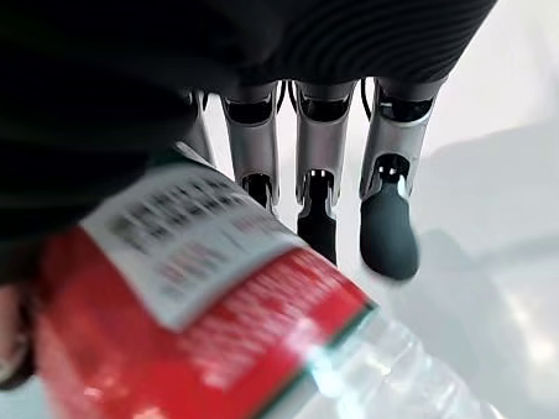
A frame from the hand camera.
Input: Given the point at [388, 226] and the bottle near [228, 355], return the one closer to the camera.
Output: the bottle near [228, 355]
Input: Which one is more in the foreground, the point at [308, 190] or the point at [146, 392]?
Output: the point at [146, 392]
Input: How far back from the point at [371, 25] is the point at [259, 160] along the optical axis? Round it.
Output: 7 centimetres
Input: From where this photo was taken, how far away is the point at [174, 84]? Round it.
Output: 5 centimetres
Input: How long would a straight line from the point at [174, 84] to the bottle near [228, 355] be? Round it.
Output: 4 centimetres
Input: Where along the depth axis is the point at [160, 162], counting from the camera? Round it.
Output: 9 centimetres
